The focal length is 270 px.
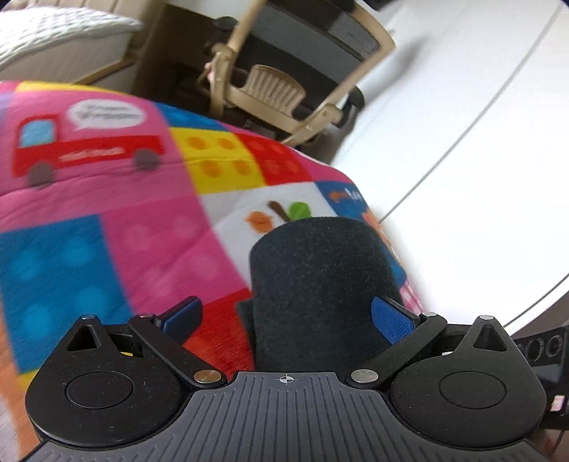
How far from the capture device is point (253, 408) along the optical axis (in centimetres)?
5.0

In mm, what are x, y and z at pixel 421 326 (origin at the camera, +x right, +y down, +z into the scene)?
(49, 33, 84)

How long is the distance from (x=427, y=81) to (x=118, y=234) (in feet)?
2.716

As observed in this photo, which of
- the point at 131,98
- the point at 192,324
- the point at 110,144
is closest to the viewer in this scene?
the point at 192,324

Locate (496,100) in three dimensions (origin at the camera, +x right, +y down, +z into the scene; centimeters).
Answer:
(45.6, -29.3, 39.1)

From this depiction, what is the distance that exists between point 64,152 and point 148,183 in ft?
0.291

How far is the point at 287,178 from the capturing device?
34.5cm

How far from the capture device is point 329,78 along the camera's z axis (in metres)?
0.801

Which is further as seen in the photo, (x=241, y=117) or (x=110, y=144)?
(x=241, y=117)

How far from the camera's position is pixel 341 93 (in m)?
0.832

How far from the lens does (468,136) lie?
45.6 centimetres

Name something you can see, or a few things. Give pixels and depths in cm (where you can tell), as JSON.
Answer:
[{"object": "colourful play mat", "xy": [107, 199], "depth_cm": 17.7}, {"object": "beige office chair", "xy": [285, 82], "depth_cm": 78.0}, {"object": "white bed", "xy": [53, 39]}]

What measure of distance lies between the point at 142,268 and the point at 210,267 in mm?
56

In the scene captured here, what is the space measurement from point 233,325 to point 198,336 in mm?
30

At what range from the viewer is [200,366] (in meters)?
0.067

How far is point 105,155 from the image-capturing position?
0.190 meters

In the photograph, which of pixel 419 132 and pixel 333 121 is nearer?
pixel 419 132

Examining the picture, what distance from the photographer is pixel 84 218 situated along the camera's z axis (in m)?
0.158
